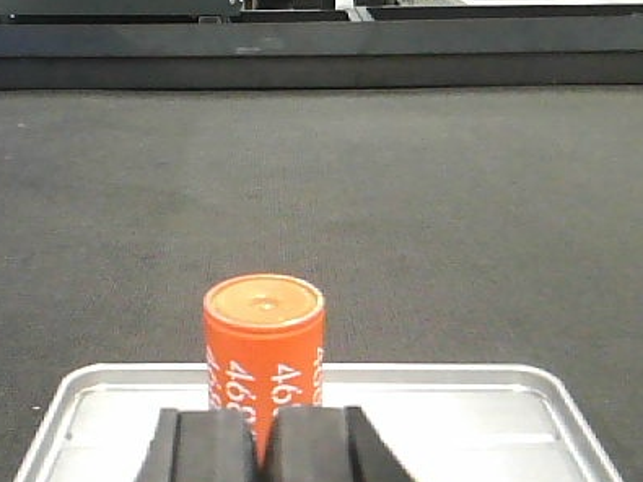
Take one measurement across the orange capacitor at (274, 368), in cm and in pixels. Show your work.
Real size ≈ 4.2 cm
Endpoints: (209, 368), (321, 368)
Size in the image = 321 - 209 = 112 px
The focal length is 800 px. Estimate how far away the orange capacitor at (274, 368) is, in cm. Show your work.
Distance from the camera = focal length × real size / size in the image = 800 × 4.2 / 112 = 30.0 cm
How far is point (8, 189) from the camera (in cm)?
67.2
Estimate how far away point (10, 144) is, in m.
0.799
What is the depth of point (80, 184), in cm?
68.2
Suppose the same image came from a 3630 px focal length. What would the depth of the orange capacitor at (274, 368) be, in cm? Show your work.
Distance from the camera = focal length × real size / size in the image = 3630 × 4.2 / 112 = 136.1 cm
